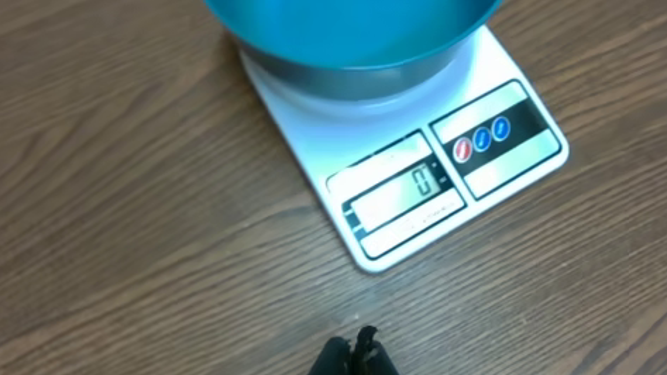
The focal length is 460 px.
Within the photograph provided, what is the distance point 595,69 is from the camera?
31.1 centimetres

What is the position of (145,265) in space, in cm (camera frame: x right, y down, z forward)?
(-11.2, 4.7, 28.1)

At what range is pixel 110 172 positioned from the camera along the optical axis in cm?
30.2

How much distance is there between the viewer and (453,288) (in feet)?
0.877

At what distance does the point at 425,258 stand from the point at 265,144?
12.5 centimetres

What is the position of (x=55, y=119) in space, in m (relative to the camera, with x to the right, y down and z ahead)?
(-0.185, -0.046, 0.317)

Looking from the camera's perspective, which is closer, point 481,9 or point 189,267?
point 481,9

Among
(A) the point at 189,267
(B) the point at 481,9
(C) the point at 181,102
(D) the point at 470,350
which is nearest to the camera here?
(B) the point at 481,9

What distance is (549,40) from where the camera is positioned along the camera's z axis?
0.320 m

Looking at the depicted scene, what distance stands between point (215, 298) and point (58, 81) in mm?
190

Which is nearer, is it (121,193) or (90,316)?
(90,316)

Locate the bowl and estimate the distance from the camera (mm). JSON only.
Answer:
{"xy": [351, 0], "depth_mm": 288}

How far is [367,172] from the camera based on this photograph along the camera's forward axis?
10.70 inches

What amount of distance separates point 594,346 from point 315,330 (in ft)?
0.531

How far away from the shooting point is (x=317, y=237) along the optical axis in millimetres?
281

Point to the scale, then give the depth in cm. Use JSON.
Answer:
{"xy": [473, 168], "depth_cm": 27.3}

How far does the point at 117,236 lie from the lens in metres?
0.288

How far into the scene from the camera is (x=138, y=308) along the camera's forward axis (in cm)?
27.3

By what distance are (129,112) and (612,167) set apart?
0.322 m
